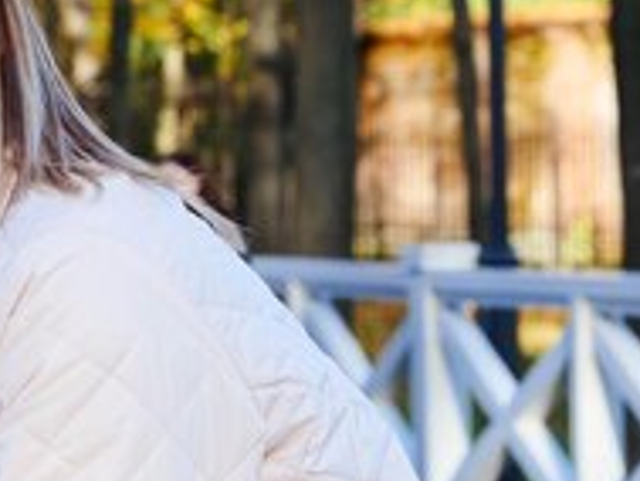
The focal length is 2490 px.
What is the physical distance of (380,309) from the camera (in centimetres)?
2254

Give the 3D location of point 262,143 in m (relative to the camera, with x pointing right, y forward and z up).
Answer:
(-0.43, 18.52, 0.72)

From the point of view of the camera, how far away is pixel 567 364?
10030 millimetres

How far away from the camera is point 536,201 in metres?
27.6

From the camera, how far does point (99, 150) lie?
2092 mm

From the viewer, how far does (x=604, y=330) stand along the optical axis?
9592 millimetres

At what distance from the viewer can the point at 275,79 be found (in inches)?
720

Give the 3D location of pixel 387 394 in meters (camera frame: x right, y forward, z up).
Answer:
(0.30, 11.33, -0.70)

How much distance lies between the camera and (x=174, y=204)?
199 cm

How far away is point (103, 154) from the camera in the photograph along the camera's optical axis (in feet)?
6.84

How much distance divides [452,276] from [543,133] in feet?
57.2

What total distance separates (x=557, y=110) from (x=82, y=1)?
8974mm

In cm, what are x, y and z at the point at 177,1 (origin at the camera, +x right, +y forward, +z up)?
(-174, 3053, 293)

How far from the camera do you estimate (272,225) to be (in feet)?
59.4

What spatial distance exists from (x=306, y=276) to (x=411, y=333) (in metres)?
0.90

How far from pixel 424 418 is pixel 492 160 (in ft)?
10.6
